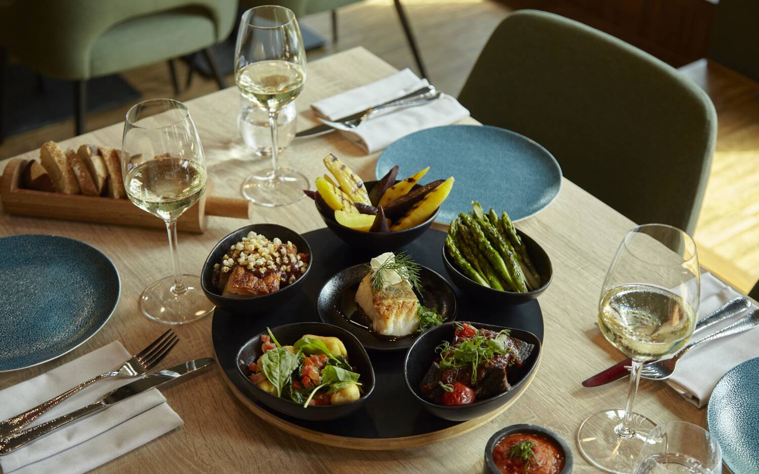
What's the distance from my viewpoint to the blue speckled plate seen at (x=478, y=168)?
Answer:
1.52 m.
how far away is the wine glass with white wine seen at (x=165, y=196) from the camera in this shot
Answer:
1.21 m.
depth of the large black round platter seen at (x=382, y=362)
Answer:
1.17 m.
